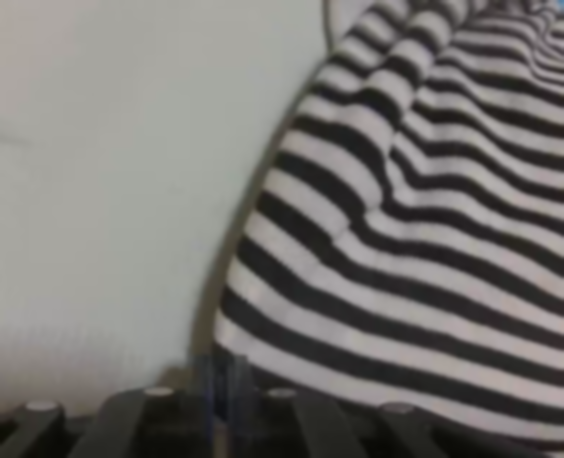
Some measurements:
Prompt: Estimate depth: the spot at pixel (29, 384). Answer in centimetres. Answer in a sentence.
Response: It's about 16.1 cm away.

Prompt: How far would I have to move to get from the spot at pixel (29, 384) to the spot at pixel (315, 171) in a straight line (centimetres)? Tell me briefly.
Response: Approximately 12.4 cm.

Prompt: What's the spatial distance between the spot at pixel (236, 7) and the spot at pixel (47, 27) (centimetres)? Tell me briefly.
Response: About 8.8 cm.

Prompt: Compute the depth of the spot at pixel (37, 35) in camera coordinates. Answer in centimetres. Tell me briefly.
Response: About 19.2 cm.

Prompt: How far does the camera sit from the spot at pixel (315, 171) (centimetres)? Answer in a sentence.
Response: I'd say 19.0 cm.

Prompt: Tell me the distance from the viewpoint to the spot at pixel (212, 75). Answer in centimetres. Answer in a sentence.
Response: I'd say 22.0 cm.

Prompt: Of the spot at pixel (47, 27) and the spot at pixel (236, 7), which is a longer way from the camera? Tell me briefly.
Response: the spot at pixel (236, 7)

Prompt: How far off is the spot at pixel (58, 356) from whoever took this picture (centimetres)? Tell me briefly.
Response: 16.8 cm.

